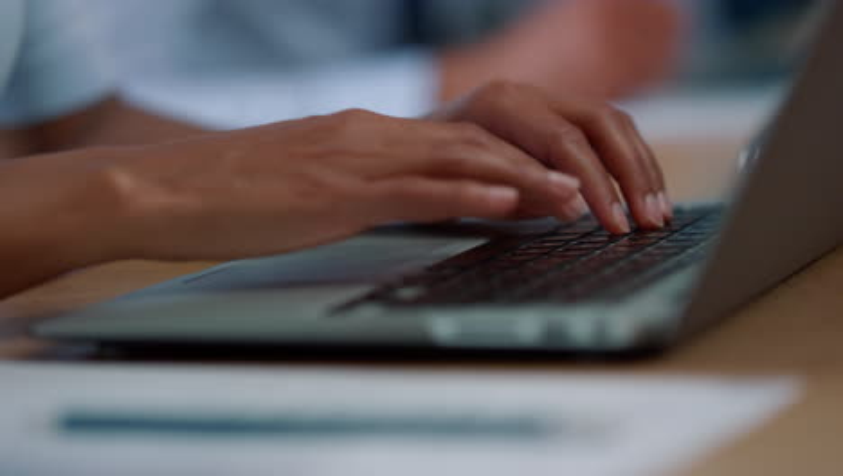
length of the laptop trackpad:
11.9cm
